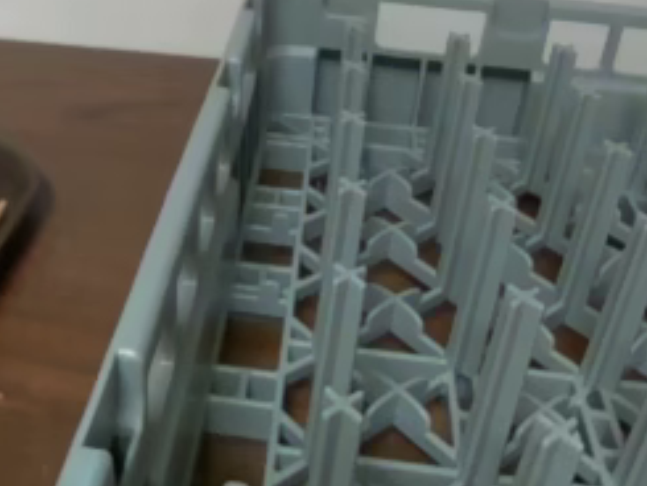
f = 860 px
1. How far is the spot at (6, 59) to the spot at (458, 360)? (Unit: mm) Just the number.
395
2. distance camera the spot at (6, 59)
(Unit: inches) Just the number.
22.5
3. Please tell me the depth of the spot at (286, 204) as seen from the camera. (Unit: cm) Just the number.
44.2
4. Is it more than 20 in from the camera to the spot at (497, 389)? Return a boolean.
false
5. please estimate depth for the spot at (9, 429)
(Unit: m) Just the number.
0.306
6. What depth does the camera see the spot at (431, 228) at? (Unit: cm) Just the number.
42.9
